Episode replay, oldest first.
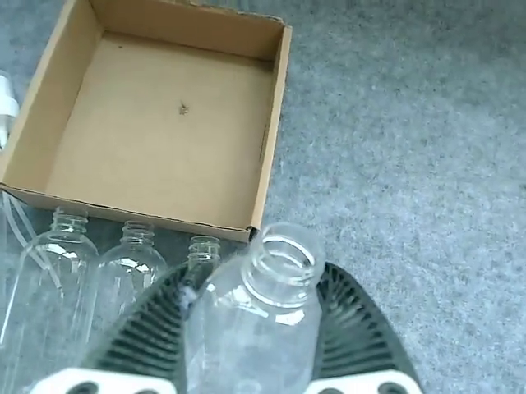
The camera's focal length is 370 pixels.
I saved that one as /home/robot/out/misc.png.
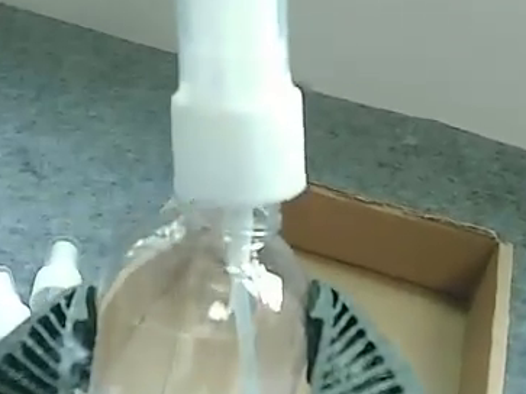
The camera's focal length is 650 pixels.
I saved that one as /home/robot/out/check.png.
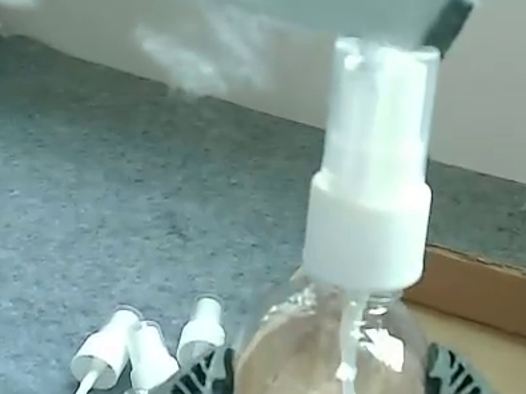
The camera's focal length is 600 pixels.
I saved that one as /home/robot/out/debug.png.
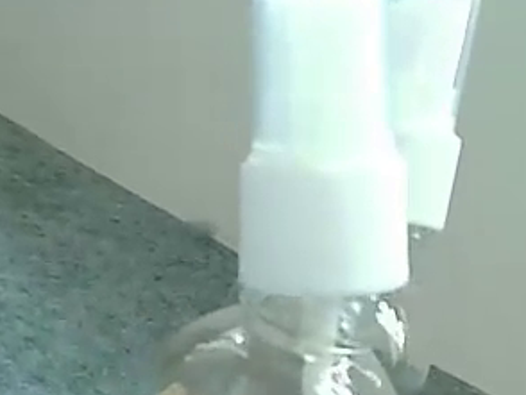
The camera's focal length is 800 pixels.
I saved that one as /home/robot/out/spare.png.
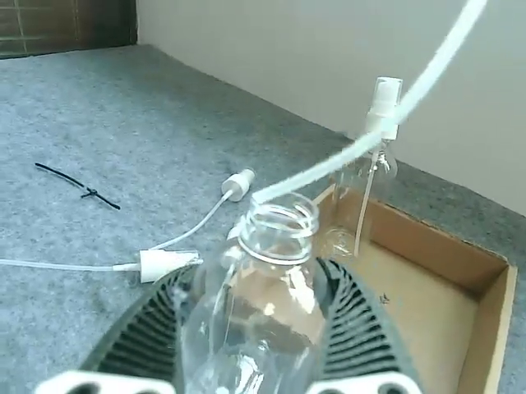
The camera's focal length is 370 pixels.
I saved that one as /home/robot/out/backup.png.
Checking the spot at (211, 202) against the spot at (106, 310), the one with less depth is the spot at (106, 310).
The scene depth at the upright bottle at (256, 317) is 10.3 cm.
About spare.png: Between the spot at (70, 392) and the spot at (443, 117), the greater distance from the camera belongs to the spot at (70, 392).
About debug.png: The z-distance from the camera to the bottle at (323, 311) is 11.6 cm.
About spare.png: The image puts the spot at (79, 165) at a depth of 41.4 cm.
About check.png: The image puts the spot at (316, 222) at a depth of 34.0 cm.
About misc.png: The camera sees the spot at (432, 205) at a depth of 27.5 cm.
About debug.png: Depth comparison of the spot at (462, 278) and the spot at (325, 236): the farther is the spot at (462, 278).
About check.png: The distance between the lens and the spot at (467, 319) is 32.2 cm.
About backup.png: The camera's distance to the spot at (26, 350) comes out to 21.5 cm.
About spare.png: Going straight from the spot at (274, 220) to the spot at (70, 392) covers 15.1 cm.
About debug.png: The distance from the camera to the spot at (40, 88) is 61.8 cm.
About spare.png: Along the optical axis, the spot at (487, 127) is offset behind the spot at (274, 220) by 22.4 cm.
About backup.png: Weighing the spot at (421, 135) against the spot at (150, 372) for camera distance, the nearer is the spot at (150, 372).
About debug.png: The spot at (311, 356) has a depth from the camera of 11.5 cm.
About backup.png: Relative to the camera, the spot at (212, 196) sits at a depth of 36.0 cm.
